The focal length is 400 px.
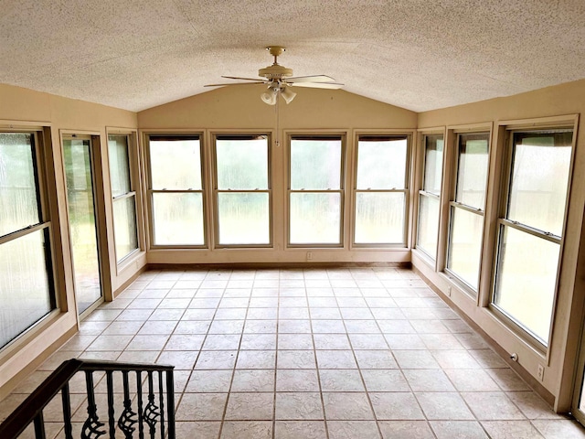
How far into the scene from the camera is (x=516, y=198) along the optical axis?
3535mm

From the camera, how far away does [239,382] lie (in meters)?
3.25

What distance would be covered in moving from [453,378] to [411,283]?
2.34 meters

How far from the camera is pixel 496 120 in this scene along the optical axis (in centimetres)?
368

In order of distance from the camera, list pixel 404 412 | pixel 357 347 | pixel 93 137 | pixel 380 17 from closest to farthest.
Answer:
pixel 380 17
pixel 404 412
pixel 357 347
pixel 93 137

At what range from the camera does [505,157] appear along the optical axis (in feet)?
12.0

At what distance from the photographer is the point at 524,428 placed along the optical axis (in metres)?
2.72

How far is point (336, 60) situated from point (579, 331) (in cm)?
296

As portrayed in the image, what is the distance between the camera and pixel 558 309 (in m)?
2.85

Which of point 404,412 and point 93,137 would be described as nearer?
point 404,412

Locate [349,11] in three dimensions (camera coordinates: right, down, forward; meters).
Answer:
(0.34, -1.22, 2.33)

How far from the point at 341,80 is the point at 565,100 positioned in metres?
2.59

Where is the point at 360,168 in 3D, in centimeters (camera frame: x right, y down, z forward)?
(104, -77, 607)

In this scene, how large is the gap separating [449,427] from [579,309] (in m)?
1.20

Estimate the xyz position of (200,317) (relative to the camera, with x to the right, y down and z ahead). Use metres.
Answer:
(-1.03, 1.10, 4.46)

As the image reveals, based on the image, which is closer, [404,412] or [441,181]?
[404,412]

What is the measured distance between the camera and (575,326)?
2.71 meters

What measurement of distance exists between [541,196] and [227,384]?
9.73 feet

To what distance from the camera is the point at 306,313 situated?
15.0ft

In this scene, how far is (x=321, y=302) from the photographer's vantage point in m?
4.91

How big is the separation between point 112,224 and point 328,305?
9.34 ft

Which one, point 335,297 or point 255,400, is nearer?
point 255,400

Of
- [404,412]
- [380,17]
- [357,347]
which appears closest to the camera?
[380,17]
